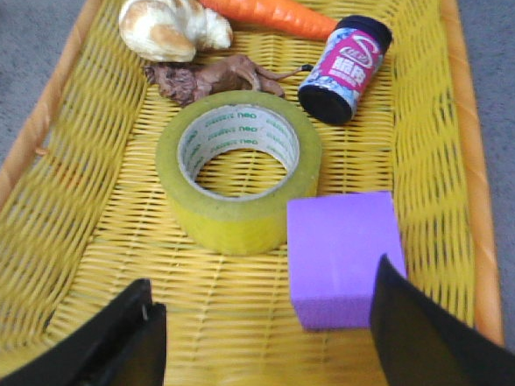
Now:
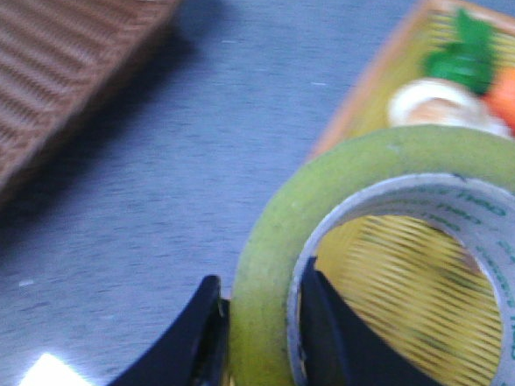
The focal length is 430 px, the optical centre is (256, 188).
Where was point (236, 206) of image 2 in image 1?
hidden
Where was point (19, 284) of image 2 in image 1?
out of view
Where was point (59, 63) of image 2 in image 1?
out of view
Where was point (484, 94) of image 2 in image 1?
out of view
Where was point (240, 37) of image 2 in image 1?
[4, 28]
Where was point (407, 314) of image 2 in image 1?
hidden
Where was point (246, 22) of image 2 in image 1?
[7, 16]
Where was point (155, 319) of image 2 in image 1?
out of view
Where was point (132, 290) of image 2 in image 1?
out of view
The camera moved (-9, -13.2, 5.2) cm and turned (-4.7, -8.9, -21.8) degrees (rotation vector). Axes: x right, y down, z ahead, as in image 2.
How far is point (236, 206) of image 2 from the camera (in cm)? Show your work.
Match in image 1: hidden, so can't triangulate
Estimated depth ~ 33.3 cm
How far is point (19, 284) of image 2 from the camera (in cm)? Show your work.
Match in image 1: out of view, so can't triangulate
Estimated depth ~ 30.6 cm
